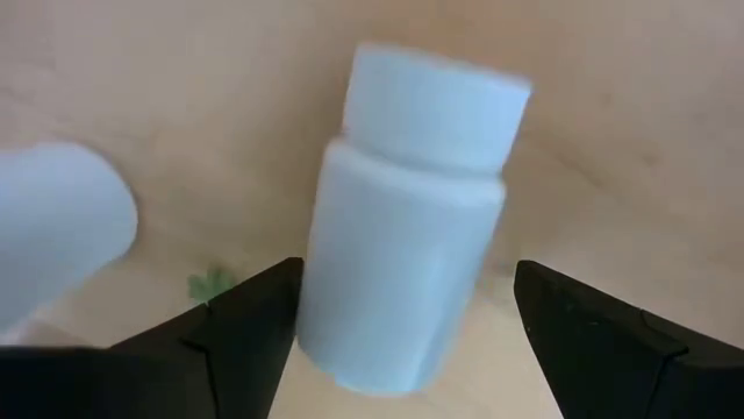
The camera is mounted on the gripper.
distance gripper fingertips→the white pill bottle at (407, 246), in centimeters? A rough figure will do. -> I'd put it at 3 centimeters.
